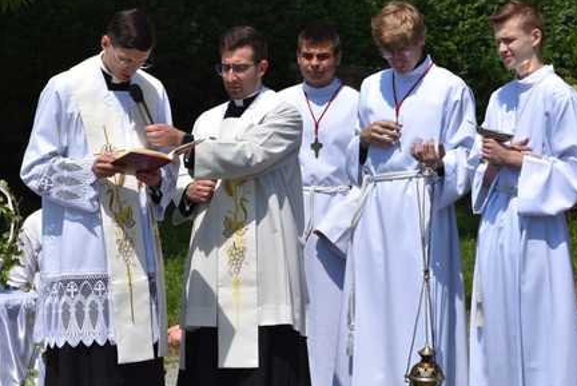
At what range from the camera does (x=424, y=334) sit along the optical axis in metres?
12.5

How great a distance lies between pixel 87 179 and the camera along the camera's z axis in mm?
11358

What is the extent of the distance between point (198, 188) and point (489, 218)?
1332mm

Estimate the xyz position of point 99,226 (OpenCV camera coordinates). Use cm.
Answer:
(-83, 15, 1154)

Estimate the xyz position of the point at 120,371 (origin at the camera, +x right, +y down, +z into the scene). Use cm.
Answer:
(-74, 79, 1156)

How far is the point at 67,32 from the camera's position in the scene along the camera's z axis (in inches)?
1309

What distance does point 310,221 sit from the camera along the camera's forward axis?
46.1 feet

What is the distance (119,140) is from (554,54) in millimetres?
23865

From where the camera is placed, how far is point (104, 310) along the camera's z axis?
37.6 feet

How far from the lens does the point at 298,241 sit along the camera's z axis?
477 inches

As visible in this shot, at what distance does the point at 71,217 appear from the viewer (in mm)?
11509

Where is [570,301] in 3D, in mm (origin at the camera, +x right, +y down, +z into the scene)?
(1212, 464, 11284)

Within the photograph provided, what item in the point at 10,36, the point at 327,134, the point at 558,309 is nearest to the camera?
the point at 558,309

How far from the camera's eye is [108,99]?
11.7m

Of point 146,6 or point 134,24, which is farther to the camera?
point 146,6

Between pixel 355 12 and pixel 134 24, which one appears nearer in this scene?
pixel 134 24

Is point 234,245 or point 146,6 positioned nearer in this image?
point 234,245

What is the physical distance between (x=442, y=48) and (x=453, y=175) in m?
23.2

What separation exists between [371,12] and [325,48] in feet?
69.5

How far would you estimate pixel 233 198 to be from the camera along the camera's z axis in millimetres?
11964

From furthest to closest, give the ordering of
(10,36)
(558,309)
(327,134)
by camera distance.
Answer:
(10,36) > (327,134) > (558,309)

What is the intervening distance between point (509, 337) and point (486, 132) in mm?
895

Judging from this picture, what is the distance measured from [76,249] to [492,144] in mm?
1866
